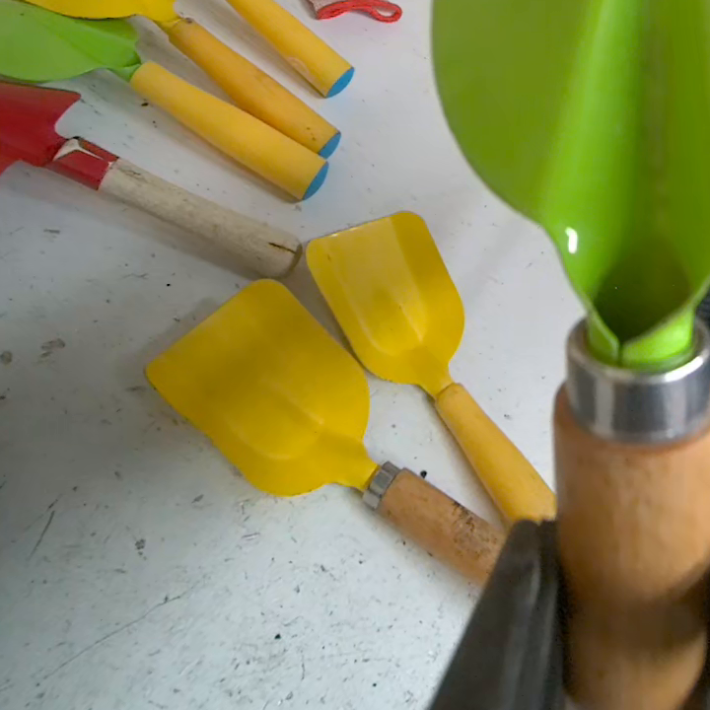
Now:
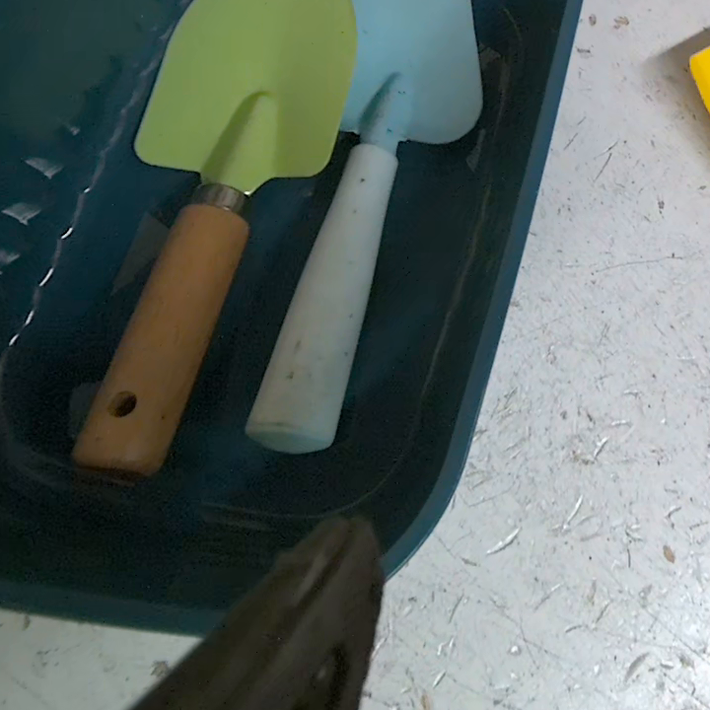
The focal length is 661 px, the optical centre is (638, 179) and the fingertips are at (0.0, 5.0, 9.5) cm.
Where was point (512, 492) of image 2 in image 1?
out of view
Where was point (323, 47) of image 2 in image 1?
out of view
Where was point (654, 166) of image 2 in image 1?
[123, 501]
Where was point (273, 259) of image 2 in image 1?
out of view
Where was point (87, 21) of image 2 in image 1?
out of view
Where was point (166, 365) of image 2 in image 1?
out of view
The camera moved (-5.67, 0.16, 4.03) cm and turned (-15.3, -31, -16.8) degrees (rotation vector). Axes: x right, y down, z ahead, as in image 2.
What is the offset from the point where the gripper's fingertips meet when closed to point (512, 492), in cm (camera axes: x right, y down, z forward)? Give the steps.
Same point in image 1: out of view, so can't triangulate
Depth ≈ 24.7 cm
Right of the camera ≈ -4.7 cm
Down from the camera ≈ 11.0 cm
Offset = (right, down, depth) - fingertips = (-4.7, 11.0, 24.7) - (0.0, 5.0, 9.5) = (-4.7, 6.0, 15.2) cm
Between the fingers? no
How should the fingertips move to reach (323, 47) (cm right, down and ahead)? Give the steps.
Same point in image 1: out of view, so can't triangulate
Depth ≈ 26.3 cm
Right of the camera ≈ -12.5 cm
Down from the camera ≈ -4.9 cm
Offset = (right, down, depth) - fingertips = (-12.5, -4.9, 26.3) - (0.0, 5.0, 9.5) = (-12.5, -9.9, 16.8) cm
Between the fingers? no
